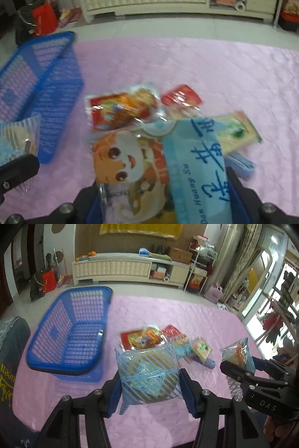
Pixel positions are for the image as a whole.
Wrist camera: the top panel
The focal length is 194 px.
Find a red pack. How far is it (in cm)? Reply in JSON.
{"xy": [115, 110], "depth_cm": 31.5}
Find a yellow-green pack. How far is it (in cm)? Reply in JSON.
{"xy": [239, 132], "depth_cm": 28.6}
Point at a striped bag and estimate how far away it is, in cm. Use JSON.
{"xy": [10, 138], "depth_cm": 14.6}
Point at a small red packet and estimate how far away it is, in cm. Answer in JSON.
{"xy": [182, 95], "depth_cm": 36.7}
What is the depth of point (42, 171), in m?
0.294
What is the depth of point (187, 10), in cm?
144.2
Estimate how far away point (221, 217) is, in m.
0.090
